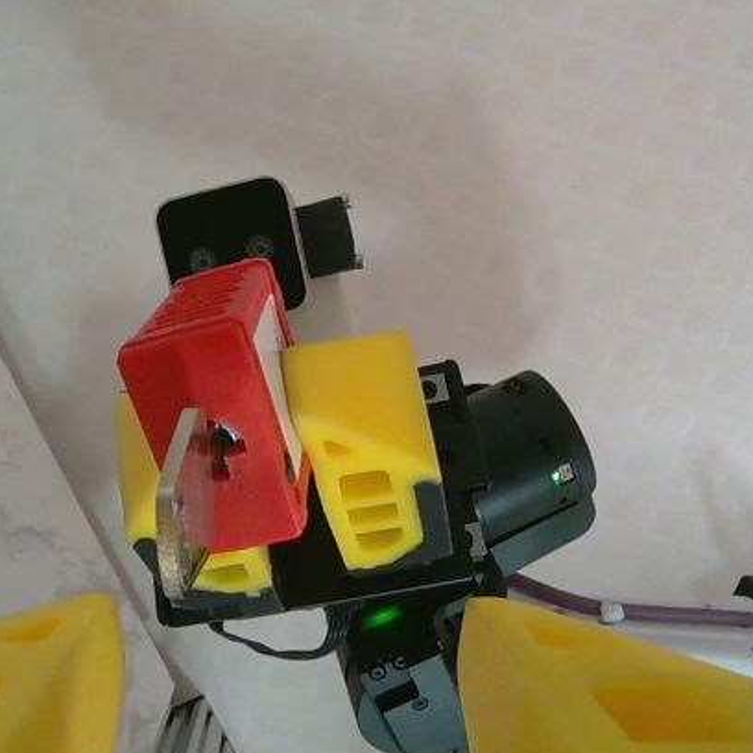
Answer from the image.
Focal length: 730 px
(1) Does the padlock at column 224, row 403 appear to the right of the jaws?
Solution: No
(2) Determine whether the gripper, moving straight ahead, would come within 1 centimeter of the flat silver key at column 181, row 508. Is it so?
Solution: No
